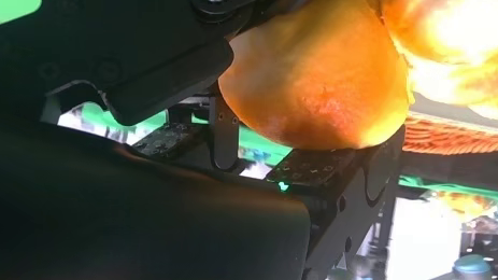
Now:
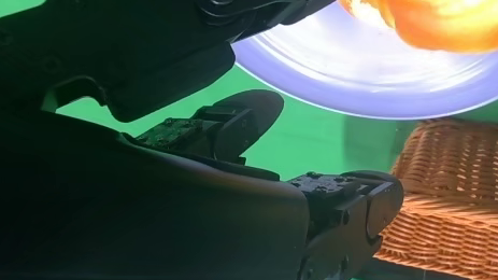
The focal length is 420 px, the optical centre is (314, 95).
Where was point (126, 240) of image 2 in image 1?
on the gripper
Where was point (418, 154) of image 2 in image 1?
hidden
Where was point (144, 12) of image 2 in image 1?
on the gripper
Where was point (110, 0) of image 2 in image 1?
on the gripper
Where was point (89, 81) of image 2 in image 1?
on the gripper
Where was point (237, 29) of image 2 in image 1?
on the gripper
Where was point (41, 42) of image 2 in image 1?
on the gripper
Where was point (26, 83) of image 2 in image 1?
on the gripper
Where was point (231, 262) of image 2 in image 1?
on the gripper
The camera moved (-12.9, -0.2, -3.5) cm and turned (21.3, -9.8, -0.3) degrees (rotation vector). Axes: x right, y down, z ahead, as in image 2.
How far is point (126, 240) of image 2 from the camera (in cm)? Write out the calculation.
Match in image 1: it moves with the camera, so can't triangulate
Estimated depth ≈ 5.6 cm
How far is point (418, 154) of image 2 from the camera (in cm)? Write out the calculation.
Match in image 1: hidden, so can't triangulate
Estimated depth ≈ 30.0 cm
